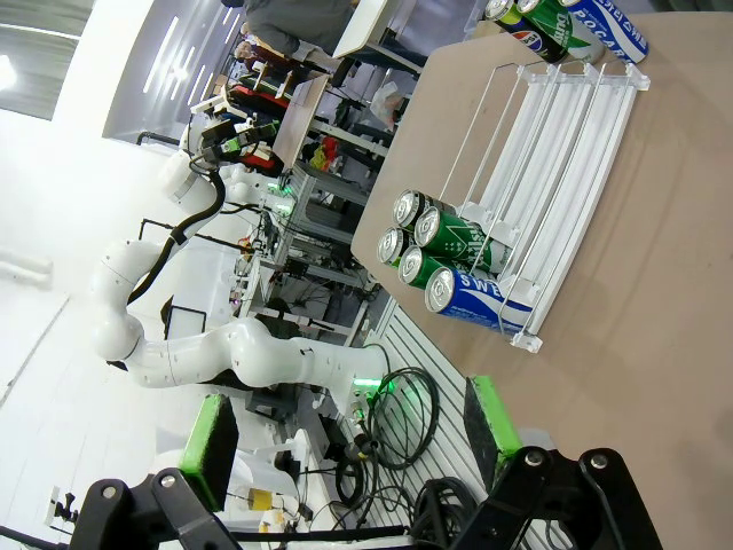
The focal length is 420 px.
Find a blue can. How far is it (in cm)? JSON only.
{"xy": [456, 295], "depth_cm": 43.3}
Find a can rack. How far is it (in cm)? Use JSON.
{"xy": [543, 189], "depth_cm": 52.3}
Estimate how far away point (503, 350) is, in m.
0.535
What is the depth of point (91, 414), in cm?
236.1
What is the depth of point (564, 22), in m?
0.428
